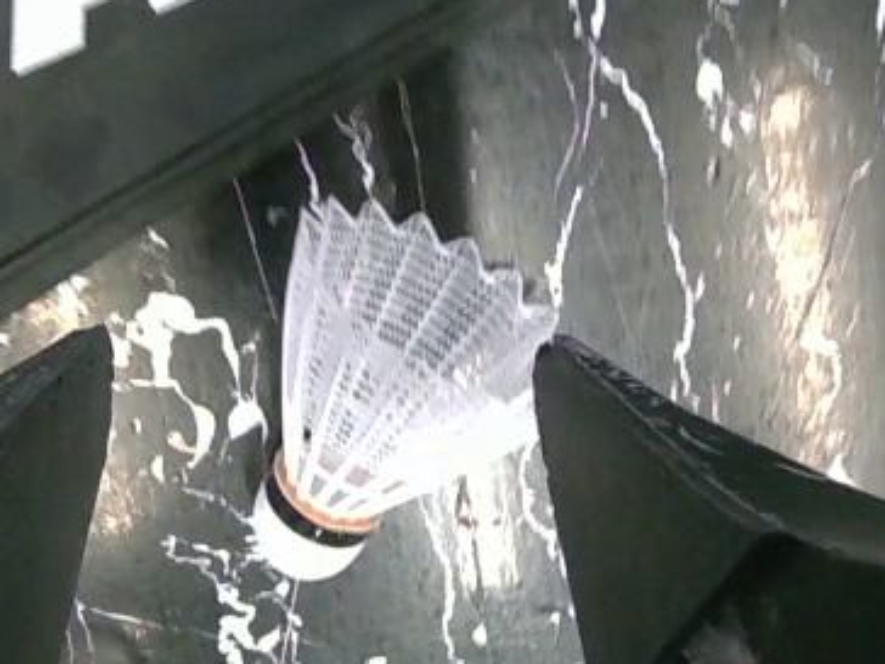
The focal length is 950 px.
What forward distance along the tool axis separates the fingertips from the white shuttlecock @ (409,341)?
Roughly 17 mm.
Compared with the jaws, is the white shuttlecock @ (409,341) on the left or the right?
Easy: right.
